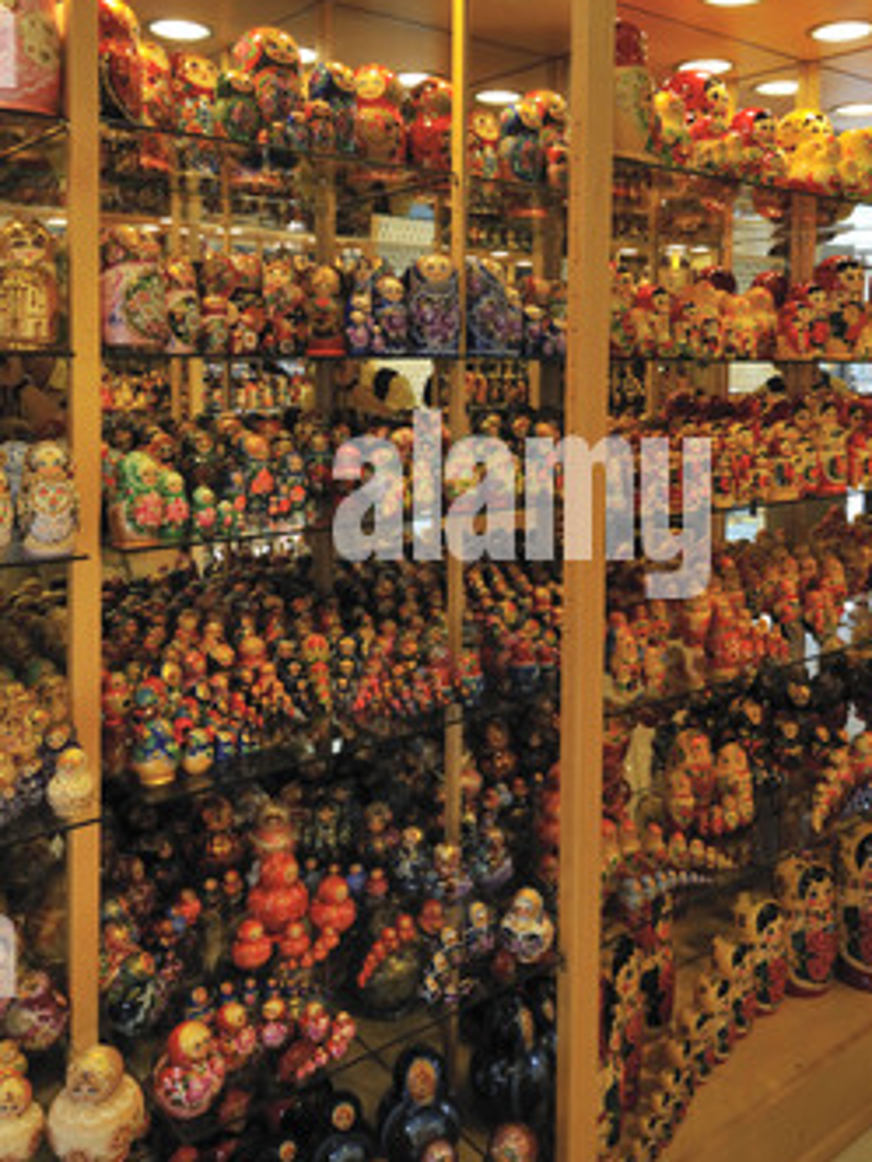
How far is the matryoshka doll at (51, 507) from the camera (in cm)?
158.5
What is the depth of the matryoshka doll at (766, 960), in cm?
270.1
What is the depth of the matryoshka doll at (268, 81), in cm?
192.1
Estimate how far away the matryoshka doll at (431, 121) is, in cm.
216.5
